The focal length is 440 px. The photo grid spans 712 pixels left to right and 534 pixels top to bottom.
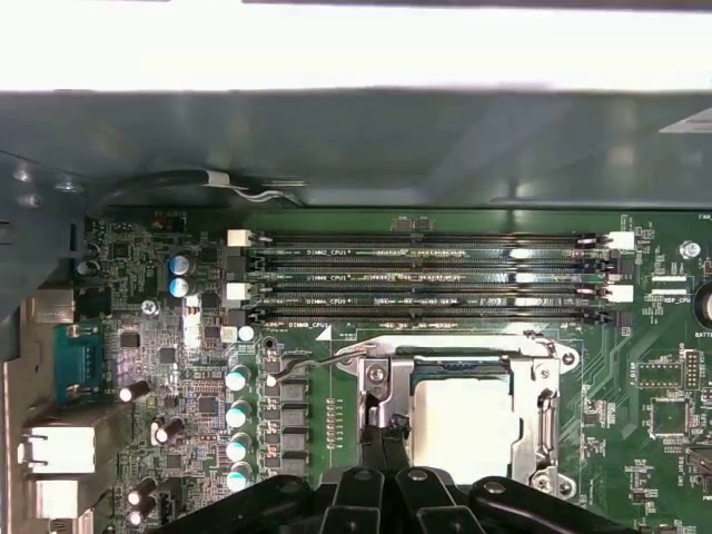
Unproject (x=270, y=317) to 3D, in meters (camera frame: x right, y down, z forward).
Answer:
(-0.035, 0.019, 0.184)

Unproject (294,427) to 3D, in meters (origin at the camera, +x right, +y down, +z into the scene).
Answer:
(-0.025, 0.065, 0.185)

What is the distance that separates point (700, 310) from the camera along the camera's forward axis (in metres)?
0.19

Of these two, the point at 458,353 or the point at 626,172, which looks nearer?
the point at 626,172

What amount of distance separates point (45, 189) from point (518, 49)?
0.14 m

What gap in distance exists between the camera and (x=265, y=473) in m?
0.18

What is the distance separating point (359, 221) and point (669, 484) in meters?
0.18

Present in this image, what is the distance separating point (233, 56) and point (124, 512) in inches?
8.37

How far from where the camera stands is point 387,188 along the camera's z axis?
0.494 ft

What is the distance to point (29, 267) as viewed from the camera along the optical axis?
127mm

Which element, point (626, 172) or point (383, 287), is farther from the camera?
point (383, 287)

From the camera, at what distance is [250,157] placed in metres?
0.11

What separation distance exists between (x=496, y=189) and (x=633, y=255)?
0.274ft

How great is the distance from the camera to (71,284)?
0.17 m

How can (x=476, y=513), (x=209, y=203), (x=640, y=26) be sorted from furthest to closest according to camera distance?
(x=209, y=203) > (x=476, y=513) > (x=640, y=26)

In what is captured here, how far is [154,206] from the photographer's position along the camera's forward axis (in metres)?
0.18

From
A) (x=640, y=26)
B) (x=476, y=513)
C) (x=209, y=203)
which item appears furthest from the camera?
(x=209, y=203)

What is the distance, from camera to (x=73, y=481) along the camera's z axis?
0.519ft

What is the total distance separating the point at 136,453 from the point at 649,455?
0.22 metres

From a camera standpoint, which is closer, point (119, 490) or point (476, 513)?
point (476, 513)

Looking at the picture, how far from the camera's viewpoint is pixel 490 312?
18.6 cm

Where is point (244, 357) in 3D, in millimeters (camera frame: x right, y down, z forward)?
(-47, 36, 186)

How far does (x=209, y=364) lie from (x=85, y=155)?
106 millimetres
